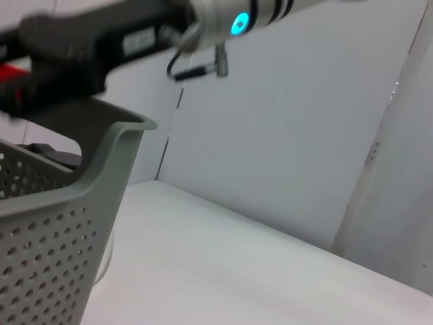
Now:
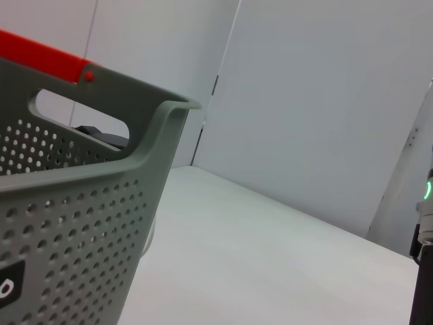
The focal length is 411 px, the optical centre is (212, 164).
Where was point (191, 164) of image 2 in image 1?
[156, 178]
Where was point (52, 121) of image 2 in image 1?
[0, 140]
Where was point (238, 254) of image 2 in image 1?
[202, 273]
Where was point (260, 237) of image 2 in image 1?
[225, 254]
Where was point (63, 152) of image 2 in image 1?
[11, 173]
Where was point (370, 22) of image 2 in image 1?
[331, 38]
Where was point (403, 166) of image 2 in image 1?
[365, 179]
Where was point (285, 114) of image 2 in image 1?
[250, 127]
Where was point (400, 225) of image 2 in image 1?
[363, 237]
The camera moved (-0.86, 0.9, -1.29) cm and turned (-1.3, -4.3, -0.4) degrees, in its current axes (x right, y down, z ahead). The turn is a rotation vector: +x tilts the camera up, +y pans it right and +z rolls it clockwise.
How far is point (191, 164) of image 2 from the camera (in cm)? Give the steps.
Match in image 1: (156, 178)
Lens distortion: small
Corrected for the turn = (156, 178) rotated by (1.3, 4.3, 0.4) degrees = (187, 168)
Shift in x = 187 - 191 = -4 px, too small to triangulate
Depth ≈ 90.2 cm
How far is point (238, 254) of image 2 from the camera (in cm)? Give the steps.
Match in image 1: (202, 273)
Lens distortion: small
Corrected for the turn = (202, 273) rotated by (1.3, 4.3, 0.4) degrees = (232, 263)
Shift in y = 263 - 254 = 9 px, too small to triangulate
Depth ≈ 52.8 cm
